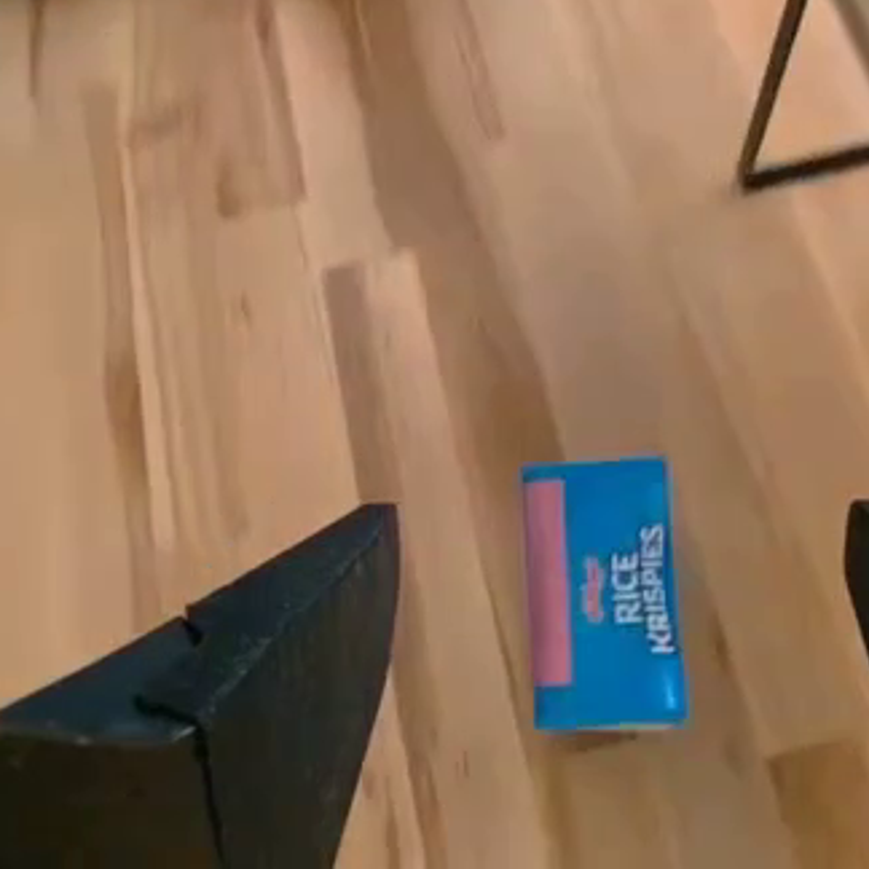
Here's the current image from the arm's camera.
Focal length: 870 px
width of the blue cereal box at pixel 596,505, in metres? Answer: My estimate is 0.039 m.
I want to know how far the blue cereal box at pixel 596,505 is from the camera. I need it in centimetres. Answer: I'd say 23.9 cm.
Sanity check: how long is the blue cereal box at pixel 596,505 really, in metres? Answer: It comes to about 0.070 m.
